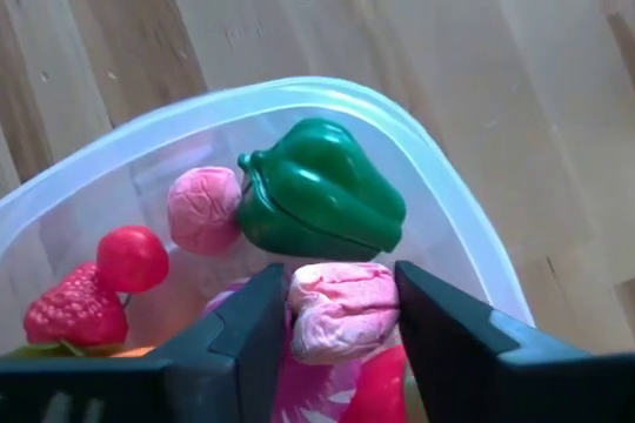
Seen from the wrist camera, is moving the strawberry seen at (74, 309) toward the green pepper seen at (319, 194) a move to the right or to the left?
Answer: right
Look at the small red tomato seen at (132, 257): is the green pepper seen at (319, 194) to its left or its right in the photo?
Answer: right
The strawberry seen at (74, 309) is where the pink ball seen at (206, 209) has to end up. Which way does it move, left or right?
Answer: left
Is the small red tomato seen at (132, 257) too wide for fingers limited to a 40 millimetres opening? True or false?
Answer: false
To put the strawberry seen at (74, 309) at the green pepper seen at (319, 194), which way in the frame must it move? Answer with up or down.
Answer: up
